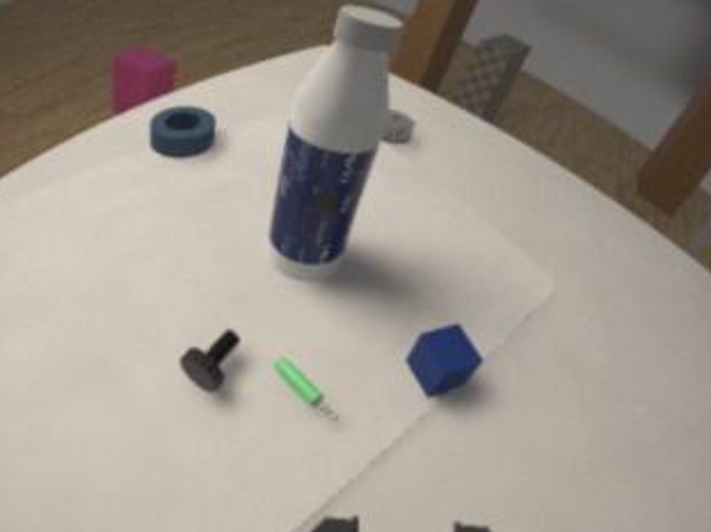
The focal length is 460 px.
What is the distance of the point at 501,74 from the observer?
207.3 centimetres

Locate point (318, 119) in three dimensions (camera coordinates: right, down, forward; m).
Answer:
(-0.019, -0.070, 0.213)

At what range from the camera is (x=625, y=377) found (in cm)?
30.0

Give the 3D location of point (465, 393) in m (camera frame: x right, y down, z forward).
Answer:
(0.064, 0.076, 0.258)

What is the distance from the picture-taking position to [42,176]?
304 millimetres

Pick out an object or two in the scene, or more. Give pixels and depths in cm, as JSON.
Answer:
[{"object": "bottle", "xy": [332, 147], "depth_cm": 22.1}, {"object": "bolt", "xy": [206, 364], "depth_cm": 20.6}, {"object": "cube", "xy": [442, 359], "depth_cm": 23.5}, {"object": "gear", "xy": [398, 129], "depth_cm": 43.7}, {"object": "plug", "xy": [302, 387], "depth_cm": 22.6}]

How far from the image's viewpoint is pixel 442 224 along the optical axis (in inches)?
14.50

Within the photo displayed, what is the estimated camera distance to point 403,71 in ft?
6.513

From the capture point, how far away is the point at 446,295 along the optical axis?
1.020 ft

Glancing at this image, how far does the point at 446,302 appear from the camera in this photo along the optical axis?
0.306 m

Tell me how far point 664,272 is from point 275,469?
0.461 meters

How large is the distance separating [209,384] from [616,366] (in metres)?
0.290

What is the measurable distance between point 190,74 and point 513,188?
230.0 centimetres

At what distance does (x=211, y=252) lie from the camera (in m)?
0.287
